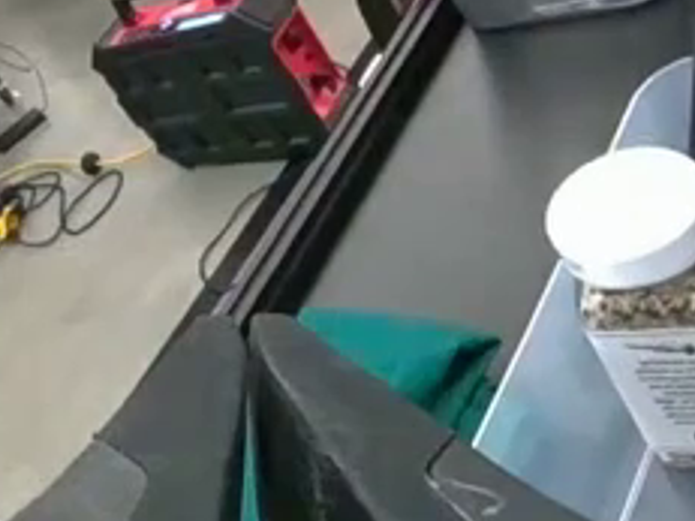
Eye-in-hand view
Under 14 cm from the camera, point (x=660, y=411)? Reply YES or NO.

NO.

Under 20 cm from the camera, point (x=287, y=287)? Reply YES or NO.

NO.

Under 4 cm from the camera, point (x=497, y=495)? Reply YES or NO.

NO.

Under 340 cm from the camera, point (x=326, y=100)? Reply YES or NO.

YES.

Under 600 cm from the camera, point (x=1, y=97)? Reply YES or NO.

YES.

